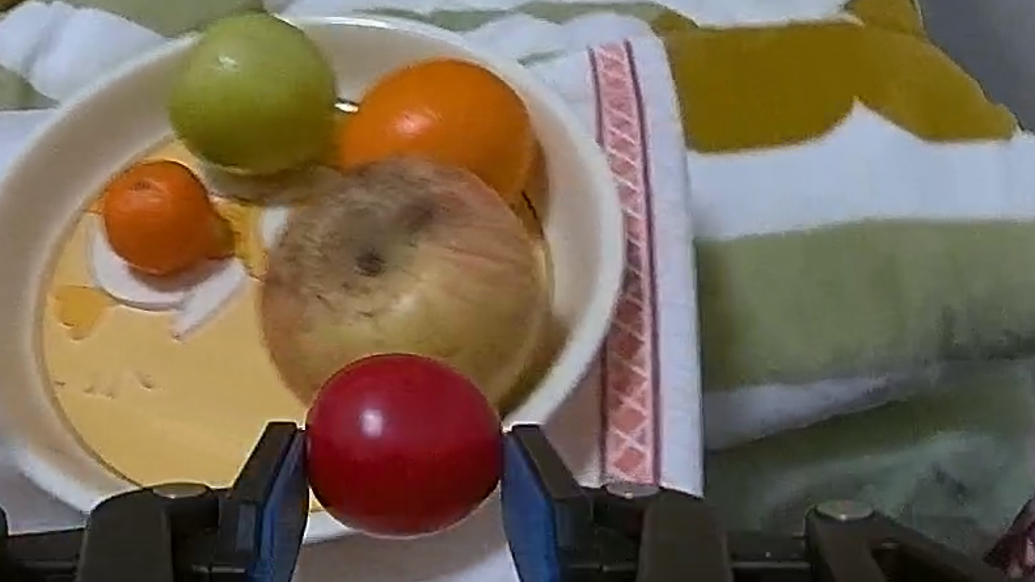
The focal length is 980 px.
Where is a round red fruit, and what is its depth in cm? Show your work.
Location: (402, 446)
Edges: (405, 354), (405, 536)
Apparent size = 536 - 354 = 182 px
Actual size ≈ 2.7 cm
Distance = focal length * actual size / apparent size = 980 * 2.7 / 182 = 14.5 cm
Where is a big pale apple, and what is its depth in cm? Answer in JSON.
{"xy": [402, 287], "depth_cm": 22.4}
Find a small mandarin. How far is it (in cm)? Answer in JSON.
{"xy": [160, 215], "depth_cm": 29.4}
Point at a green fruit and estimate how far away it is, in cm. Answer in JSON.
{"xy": [253, 92], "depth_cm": 30.7}
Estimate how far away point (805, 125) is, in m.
0.461
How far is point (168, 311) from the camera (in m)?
0.300
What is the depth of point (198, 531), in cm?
10.2
